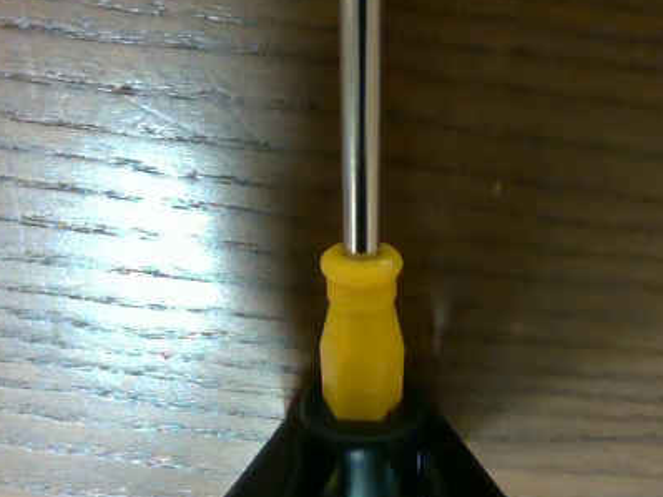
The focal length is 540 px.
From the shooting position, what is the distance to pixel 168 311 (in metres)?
0.085

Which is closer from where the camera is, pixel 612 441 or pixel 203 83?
pixel 203 83

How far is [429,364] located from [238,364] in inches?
1.24

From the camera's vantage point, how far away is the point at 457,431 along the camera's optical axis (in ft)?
0.307

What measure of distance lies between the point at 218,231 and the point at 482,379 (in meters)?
0.049

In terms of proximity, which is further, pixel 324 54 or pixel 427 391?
pixel 427 391

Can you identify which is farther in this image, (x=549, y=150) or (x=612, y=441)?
(x=612, y=441)

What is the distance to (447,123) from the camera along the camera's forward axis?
7.0 cm

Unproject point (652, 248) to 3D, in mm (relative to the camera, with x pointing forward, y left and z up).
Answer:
(76, -47, 0)

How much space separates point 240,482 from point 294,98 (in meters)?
0.050

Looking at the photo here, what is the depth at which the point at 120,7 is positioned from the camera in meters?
0.066

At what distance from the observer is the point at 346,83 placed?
67 millimetres

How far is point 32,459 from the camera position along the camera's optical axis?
10.2 centimetres

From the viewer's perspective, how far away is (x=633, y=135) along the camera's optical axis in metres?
0.069

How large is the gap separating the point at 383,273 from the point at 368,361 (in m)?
0.013

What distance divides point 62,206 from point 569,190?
71mm

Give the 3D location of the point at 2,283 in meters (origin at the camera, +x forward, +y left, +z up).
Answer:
(0.085, 0.050, -0.005)

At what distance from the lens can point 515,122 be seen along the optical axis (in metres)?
0.069

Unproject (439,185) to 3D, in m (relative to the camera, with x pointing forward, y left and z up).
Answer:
(0.073, -0.015, 0.009)

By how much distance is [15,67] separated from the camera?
0.070m

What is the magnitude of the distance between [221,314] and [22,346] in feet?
0.113
